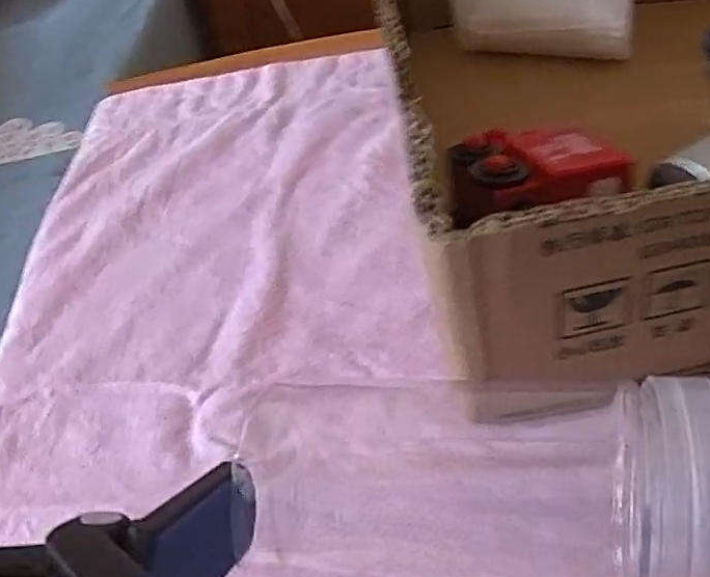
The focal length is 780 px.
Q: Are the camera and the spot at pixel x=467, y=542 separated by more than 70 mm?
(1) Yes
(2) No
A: (1) Yes
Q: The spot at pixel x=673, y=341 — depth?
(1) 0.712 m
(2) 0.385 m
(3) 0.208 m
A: (3) 0.208 m
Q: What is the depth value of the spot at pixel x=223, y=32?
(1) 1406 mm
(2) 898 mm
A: (2) 898 mm
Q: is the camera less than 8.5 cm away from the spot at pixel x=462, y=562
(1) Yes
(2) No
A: (2) No
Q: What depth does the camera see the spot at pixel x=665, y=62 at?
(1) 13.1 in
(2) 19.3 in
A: (1) 13.1 in
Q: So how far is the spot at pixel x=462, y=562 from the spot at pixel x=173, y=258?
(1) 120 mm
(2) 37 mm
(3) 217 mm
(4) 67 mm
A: (3) 217 mm
